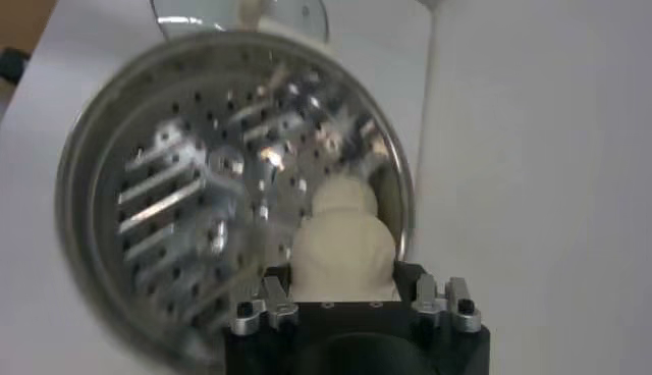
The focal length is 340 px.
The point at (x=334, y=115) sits 37.1 centimeters from the camera.
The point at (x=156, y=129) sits 31.8 centimeters from the camera.
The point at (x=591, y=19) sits 42.0 centimeters from the camera.
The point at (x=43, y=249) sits 38.8 centimeters from the camera.
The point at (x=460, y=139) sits 57.2 centimeters from the camera.
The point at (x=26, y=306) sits 37.3 centimeters from the camera.
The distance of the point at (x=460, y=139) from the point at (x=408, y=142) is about 9.4 centimeters.
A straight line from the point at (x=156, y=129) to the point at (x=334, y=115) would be 18.0 centimeters long.
